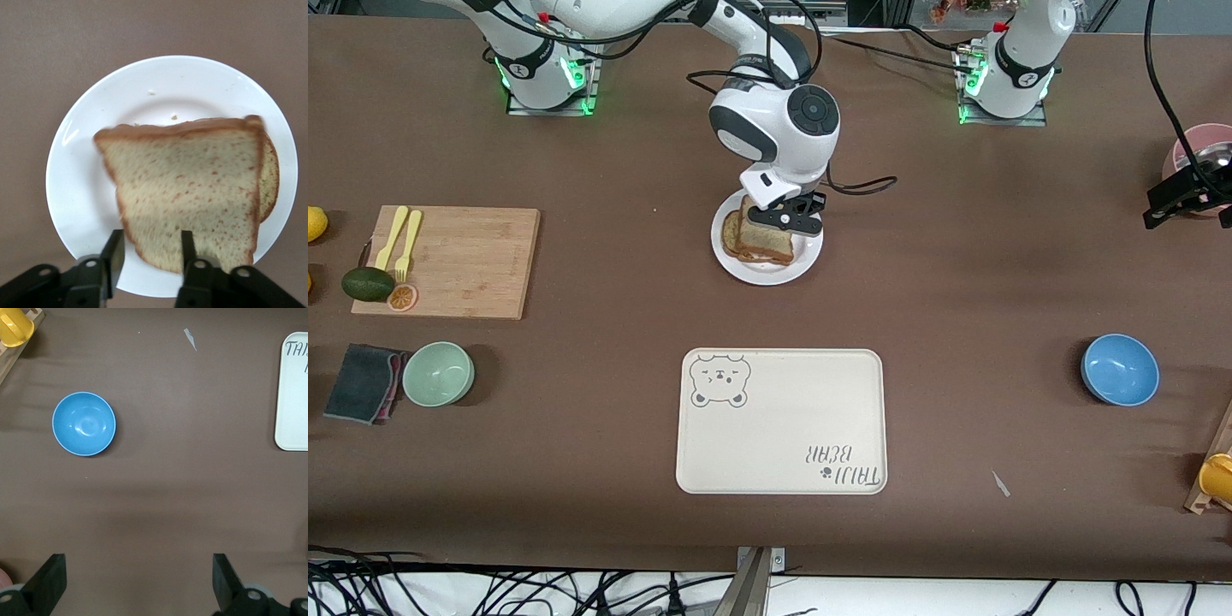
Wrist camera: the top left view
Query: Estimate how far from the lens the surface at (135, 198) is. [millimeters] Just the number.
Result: 183
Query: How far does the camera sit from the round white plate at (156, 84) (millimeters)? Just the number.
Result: 209
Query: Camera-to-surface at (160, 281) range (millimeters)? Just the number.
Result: 239
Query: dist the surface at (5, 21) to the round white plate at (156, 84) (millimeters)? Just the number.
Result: 137
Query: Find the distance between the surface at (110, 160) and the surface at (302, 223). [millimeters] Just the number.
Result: 232
